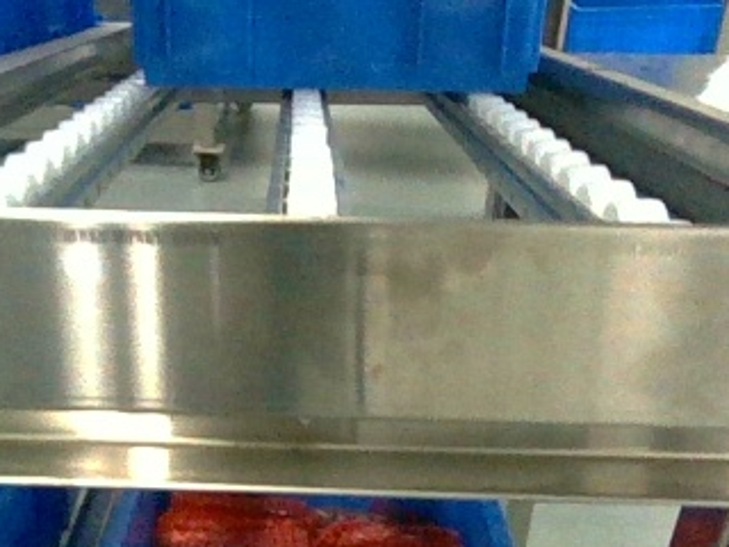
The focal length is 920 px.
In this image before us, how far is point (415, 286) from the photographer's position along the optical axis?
28.4 centimetres

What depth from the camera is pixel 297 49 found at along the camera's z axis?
751mm

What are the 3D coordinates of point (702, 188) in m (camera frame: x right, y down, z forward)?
(0.178, -0.044, 0.515)

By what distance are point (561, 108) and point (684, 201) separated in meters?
0.223

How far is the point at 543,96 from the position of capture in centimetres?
77.4

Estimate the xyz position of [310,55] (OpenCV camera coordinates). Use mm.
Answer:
(-45, -175, 753)

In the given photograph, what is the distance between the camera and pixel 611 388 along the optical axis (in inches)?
11.81

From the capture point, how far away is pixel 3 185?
0.415 meters

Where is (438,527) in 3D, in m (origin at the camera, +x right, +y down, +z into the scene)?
(0.072, 0.251, 0.902)

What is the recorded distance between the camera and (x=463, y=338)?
0.954ft

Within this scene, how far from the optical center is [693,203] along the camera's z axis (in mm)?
523

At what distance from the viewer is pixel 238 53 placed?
0.750 metres

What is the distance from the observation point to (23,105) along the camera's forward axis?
682 mm
